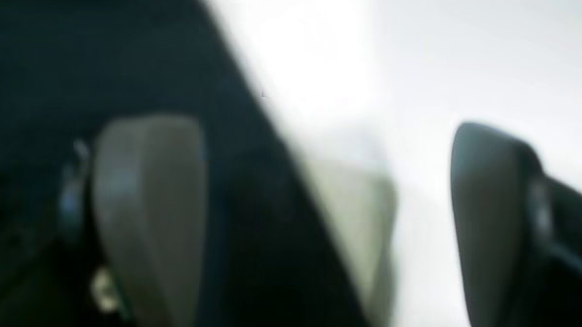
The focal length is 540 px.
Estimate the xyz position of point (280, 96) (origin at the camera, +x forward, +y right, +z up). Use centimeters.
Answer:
(14.4, -0.2, 1.8)

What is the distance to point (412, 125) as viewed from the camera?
0.14m

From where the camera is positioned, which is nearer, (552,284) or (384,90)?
(552,284)

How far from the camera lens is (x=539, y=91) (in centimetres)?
14.5

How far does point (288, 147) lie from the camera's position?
0.467ft

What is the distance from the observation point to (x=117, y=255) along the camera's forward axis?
80mm

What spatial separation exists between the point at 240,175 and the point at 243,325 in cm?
3.7

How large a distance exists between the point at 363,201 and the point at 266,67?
0.144 ft

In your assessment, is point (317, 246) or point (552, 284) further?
point (317, 246)

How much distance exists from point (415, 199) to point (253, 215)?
0.141 ft

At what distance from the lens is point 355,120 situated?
0.470ft

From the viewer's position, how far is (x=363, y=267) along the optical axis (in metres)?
0.14

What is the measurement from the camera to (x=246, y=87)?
0.14m

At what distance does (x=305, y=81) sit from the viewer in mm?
145

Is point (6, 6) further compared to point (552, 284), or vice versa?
point (6, 6)

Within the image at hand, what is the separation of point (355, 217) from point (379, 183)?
0.44 inches

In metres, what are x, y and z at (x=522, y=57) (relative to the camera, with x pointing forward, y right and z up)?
(0.146, 0.064, 0.029)

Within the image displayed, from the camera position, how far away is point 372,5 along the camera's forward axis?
0.485 ft

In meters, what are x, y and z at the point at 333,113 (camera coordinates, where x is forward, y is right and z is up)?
(0.144, 0.012, 0.013)

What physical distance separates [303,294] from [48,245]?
0.07 m

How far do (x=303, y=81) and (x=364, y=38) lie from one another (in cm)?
2.1
